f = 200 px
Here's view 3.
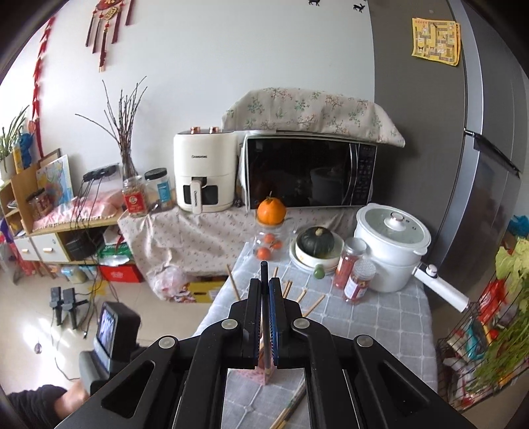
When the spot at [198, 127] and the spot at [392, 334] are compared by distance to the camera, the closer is the spot at [392, 334].
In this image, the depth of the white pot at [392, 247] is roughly 42.1 centimetres.
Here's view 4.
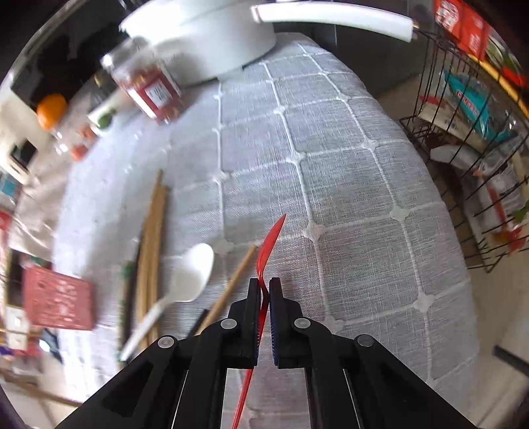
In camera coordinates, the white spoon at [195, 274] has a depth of 15.2 centimetres.
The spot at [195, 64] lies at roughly 20.2 centimetres from the camera.
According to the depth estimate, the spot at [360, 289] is 12.7 centimetres from the camera.
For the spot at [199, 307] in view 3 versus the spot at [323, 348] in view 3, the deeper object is the spot at [199, 307] in view 3.
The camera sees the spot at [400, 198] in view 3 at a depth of 71.4 centimetres.
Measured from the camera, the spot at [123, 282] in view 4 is 17.5 centimetres away.
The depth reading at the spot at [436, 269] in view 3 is 40.0 centimetres.
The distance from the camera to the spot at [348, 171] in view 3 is 63.3 centimetres.
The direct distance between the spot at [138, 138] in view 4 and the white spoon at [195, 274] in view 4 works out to 25.3 centimetres.
